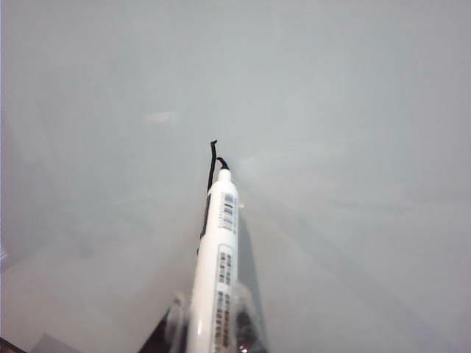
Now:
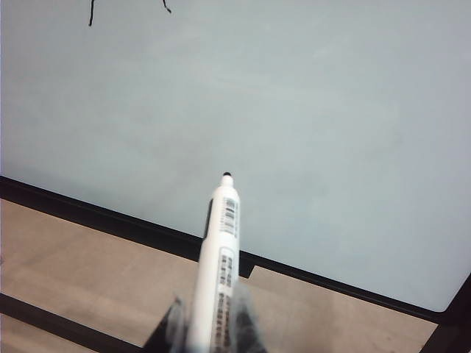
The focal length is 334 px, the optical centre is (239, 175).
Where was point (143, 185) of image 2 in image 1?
out of view
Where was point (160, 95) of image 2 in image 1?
out of view
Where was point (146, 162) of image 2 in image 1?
out of view
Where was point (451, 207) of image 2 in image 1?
out of view
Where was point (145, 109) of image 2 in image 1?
out of view
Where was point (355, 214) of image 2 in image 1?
out of view
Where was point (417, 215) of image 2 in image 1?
out of view
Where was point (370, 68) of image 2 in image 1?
out of view
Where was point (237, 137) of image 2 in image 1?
out of view
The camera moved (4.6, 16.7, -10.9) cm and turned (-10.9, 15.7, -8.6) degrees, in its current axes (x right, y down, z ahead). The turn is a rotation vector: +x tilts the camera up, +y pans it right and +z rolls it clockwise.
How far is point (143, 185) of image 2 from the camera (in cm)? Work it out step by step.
In image 1: out of view, so can't triangulate
Depth by eye: about 41.0 cm
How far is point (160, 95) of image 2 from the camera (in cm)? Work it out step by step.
In image 1: out of view, so can't triangulate
Depth by eye: about 34.4 cm
